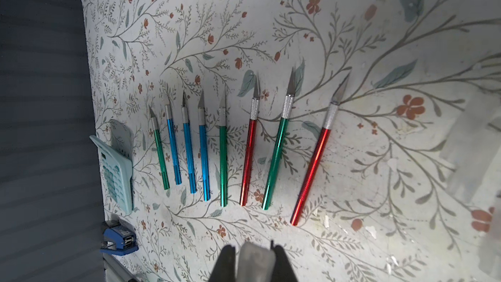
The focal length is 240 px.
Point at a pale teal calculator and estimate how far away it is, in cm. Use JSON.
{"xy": [116, 165], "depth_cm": 46.1}
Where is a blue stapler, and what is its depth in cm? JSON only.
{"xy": [119, 244], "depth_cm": 49.5}
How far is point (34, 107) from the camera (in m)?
0.568
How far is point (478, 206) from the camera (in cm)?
14.1
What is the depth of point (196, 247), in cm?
34.8
